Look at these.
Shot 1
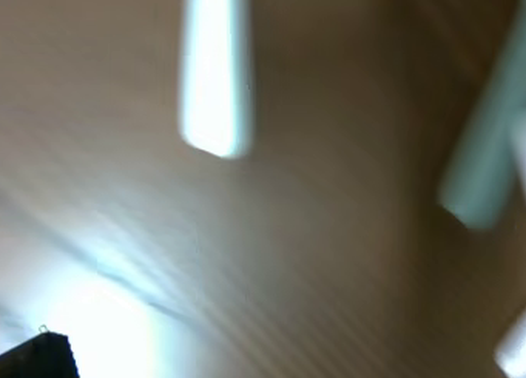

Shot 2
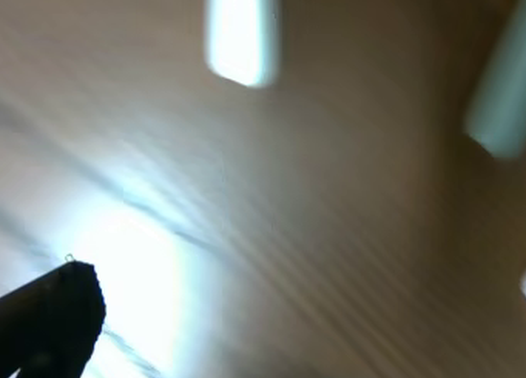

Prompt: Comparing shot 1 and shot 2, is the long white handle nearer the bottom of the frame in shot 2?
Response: no

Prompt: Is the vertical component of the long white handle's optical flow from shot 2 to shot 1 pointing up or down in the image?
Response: down

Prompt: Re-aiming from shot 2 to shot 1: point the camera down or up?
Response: up

